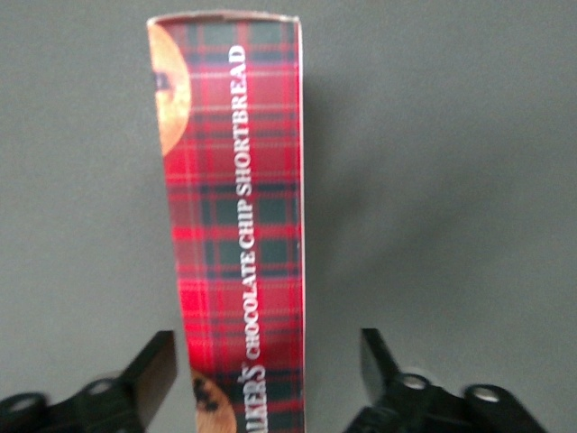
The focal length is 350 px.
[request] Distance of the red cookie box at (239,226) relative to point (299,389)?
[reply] 6.1 cm
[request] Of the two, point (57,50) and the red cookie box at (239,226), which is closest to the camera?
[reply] the red cookie box at (239,226)
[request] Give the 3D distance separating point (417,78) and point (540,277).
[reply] 13.3 cm
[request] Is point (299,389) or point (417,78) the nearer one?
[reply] point (299,389)
